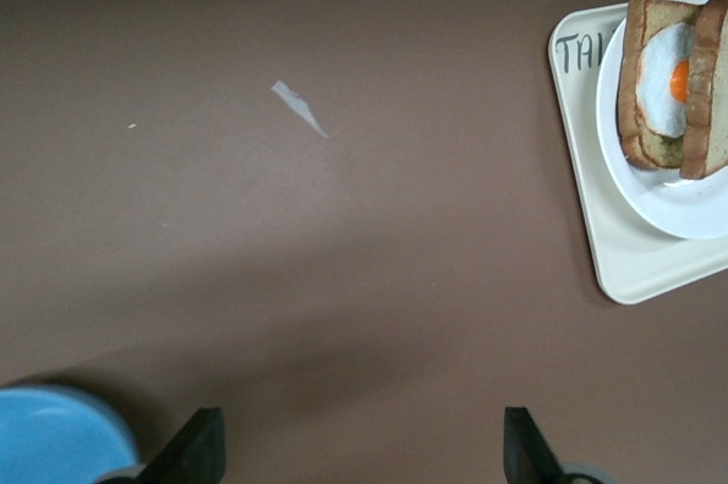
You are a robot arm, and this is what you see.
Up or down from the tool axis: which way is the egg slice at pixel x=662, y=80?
Up.
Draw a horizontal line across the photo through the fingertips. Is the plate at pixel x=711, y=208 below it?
No.
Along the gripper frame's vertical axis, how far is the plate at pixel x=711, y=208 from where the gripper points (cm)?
Up by 6.6 cm.
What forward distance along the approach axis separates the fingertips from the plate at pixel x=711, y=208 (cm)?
28.5 cm.
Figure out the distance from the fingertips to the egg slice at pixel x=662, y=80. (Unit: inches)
14.7 in.
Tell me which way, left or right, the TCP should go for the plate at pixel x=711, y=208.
Right.
